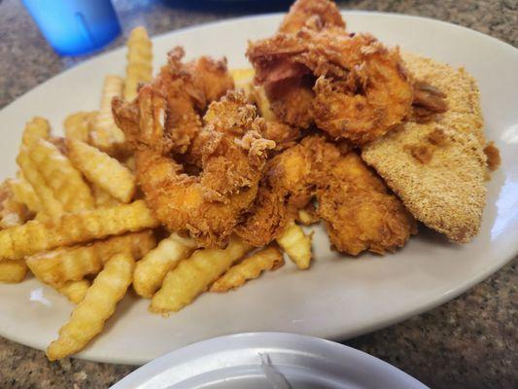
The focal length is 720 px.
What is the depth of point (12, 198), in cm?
41.7
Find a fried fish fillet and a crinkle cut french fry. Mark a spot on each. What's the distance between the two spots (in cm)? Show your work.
Fried fish fillet: at (437, 155), depth ≈ 37.3 cm
Crinkle cut french fry: at (86, 258), depth ≈ 36.5 cm
Gap in the image plane ≈ 18.8 cm
Depth gap = 37.3 − 36.5 = 0.8 cm
Total distance = √(gap in the image plane² + depth gap²) = √(18.8² + 0.8²) = 18.8 cm
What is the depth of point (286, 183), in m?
0.380
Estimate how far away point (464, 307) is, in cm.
35.9
